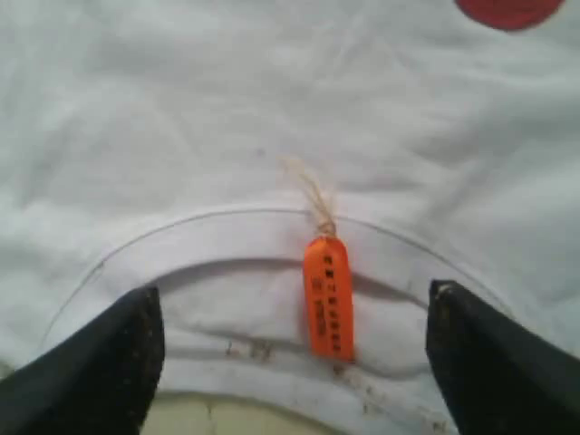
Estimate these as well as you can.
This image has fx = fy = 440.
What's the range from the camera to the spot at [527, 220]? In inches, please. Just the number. 6.0
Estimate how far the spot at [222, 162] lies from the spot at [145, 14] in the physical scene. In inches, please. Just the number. 2.5
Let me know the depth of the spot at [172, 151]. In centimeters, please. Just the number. 17.2
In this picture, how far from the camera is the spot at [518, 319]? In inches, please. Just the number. 6.0
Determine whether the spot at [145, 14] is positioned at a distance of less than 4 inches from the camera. No.
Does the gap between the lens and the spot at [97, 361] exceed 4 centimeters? Yes.
